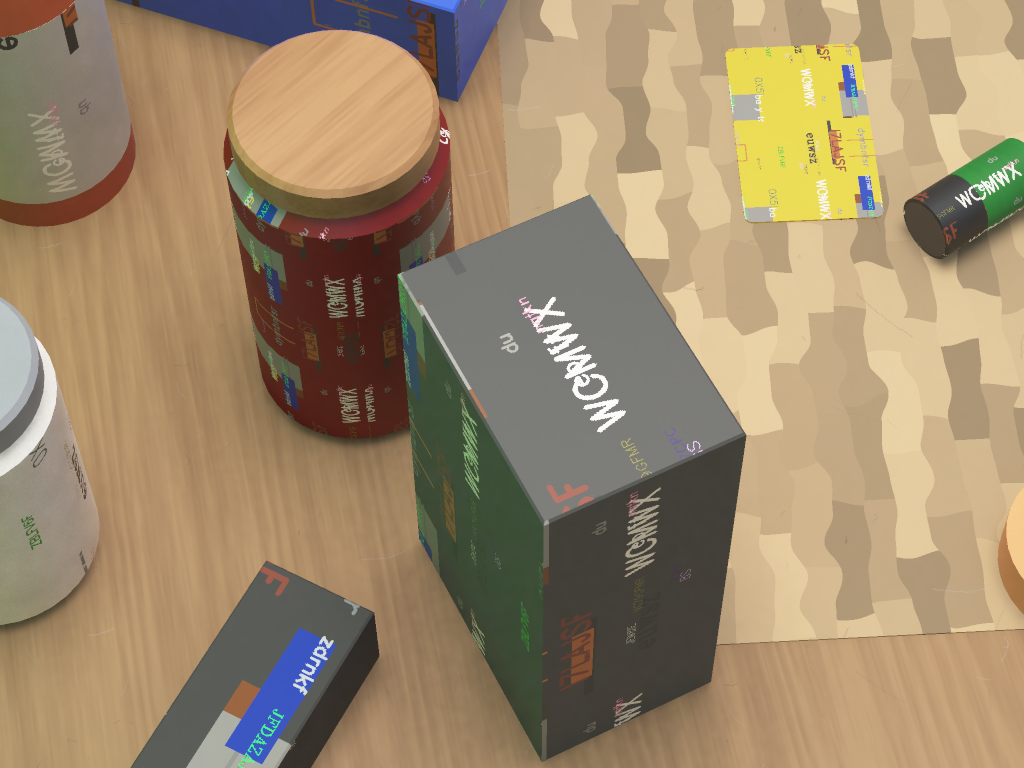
Prompt: Please report the distance between the lens and the surface at <37, 611>. Use meters. Reply in plain English.
Response: The depth is 0.868 m.

Prompt: Give the depth of the battery at <968, 200> relative to the camera. Use meters. Reply in plain English.
Response: It's roughly 0.936 m from the lens.

Prompt: The surface at <308, 133> or the card at <803, 134>, farther from camera? Reply in plain English.
Response: The card at <803, 134> is farther.

Prompt: Say how far the surface at <210, 12> is from the box at <569, 472>. Use meters. Reply in plain English.
Response: Estimated: 0.369 m.

Prompt: What's the distance between the jar at <336, 219> and the battery at <968, 200>? Use meters. Reply in plain English.
Response: Somewhere around 0.267 m.

Prompt: How far into the scene is the surface at <78, 517>, counting from the camera? Use meters. Reply in plain English.
Response: Somewhere near 0.854 m.

Prompt: Along the viewing direction, how far away is the jar at <336, 219>? Use meters. Reply in plain English.
Response: 0.798 m.

Prompt: What's the depth of the box at <569, 472> in this frame? Use meters. Reply in plain English.
Response: 0.710 m or so.

